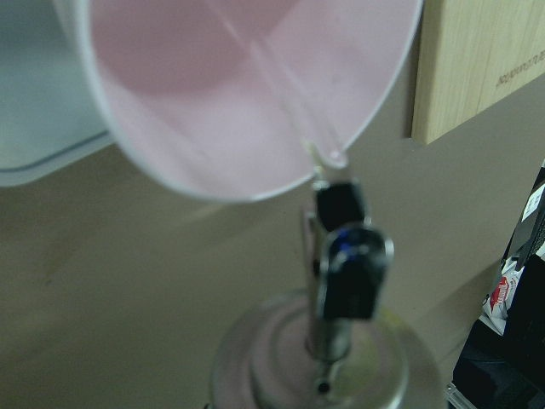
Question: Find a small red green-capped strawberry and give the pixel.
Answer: Not in view

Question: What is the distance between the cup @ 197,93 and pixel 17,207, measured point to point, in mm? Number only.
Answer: 120

